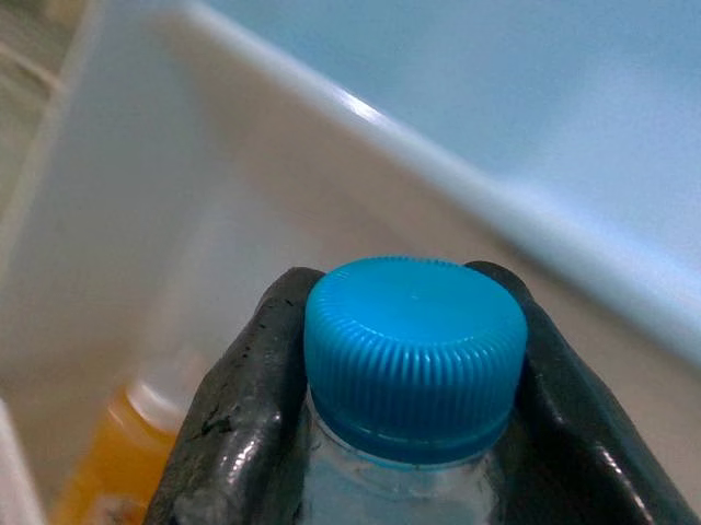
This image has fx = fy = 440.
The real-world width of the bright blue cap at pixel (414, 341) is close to 3.0 centimeters.
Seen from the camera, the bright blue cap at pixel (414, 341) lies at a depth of 5.7 centimeters.
